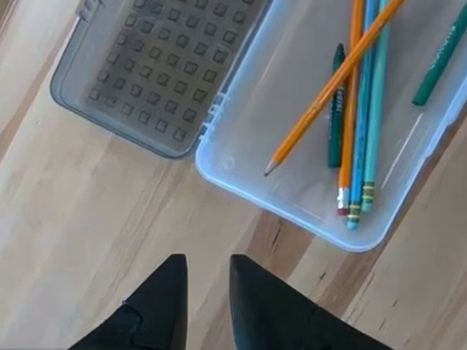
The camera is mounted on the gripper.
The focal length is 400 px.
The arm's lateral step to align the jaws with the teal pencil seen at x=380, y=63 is 13.0 cm to the right.
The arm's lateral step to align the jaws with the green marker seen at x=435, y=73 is 16.5 cm to the right.
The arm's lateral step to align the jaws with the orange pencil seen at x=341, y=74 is 10.4 cm to the right.
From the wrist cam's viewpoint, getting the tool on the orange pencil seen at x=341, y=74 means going up.
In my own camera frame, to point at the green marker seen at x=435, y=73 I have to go up.
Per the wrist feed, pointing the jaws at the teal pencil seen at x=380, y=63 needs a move up.
